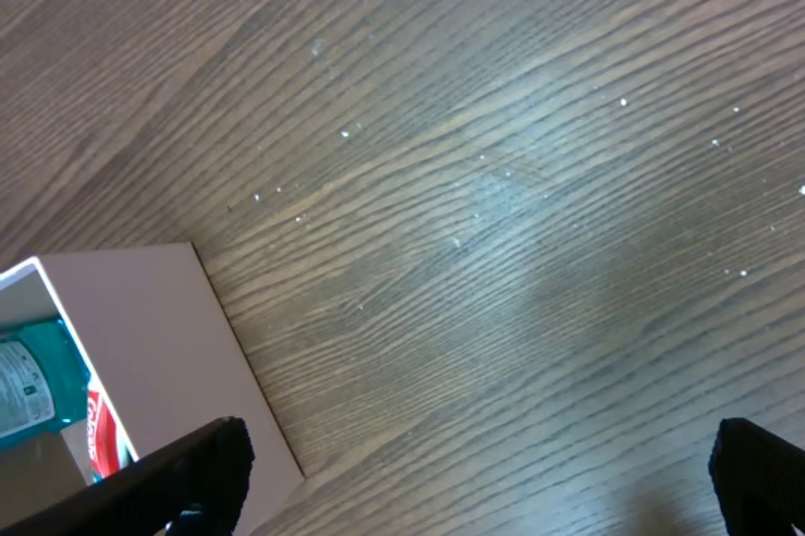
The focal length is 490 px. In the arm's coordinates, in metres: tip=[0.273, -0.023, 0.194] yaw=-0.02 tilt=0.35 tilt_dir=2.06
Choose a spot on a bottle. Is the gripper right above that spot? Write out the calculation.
Bottle: at (45, 375)
Where the gripper would land: (535, 283)
Gap right in the picture ≈ -0.326 m
Gap up in the picture ≈ -0.068 m
Picture right, in the arm's axes = (cos(yaw), sin(yaw)) = (cos(-0.02), sin(-0.02)) = (1.000, -0.020)
Picture up, in the arm's axes = (-sin(yaw), cos(yaw)) = (0.020, 1.000)
Move = gap right × picture right + gap up × picture up = -0.326 × (1.000, -0.020) + (-0.068) × (0.020, 1.000) = (-0.327, -0.061) m
Target = tip + move = (0.273, -0.023) + (-0.327, -0.061) = (-0.054, -0.084) m
Length of the move = √((-0.327)² + (-0.061)²) = 0.333 m
Lined up (within 0.02 m)? 0.333 ≥ 0.02, so no
